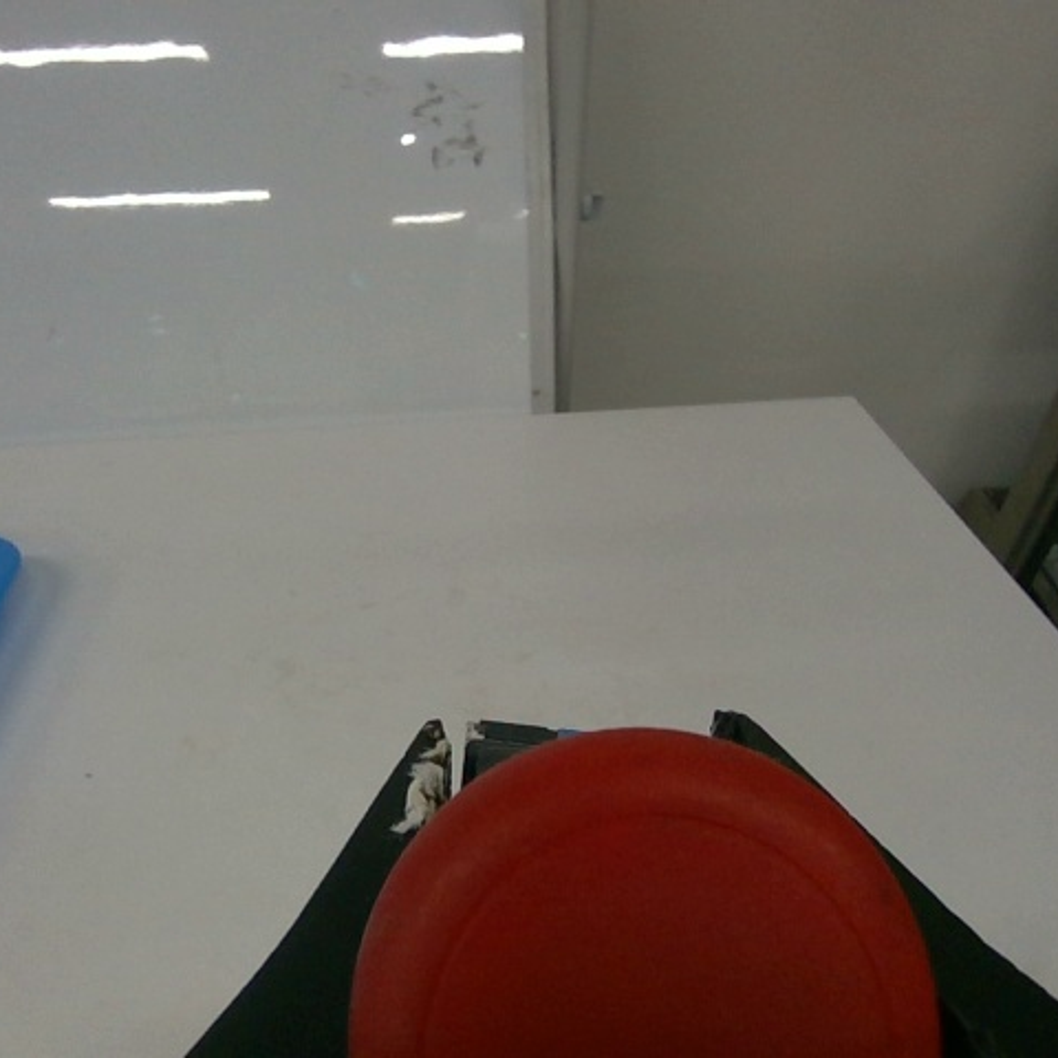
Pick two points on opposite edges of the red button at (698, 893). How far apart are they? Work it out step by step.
Real span ≈ 4.0 cm
Edge pixels: (380, 893), (904, 893)
Span in the image = 904 - 380 = 524 px
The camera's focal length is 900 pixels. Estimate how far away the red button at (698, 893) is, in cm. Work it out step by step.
Distance from the camera = focal length * real span / span in the image = 900 * 4.0 / 524 = 6.9 cm
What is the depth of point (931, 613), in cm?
53.7
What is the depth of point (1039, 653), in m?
0.514
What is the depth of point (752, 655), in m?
0.501
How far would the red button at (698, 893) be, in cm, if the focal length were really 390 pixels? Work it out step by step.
Distance from the camera = focal length * real span / span in the image = 390 * 4.0 / 524 = 3.0 cm
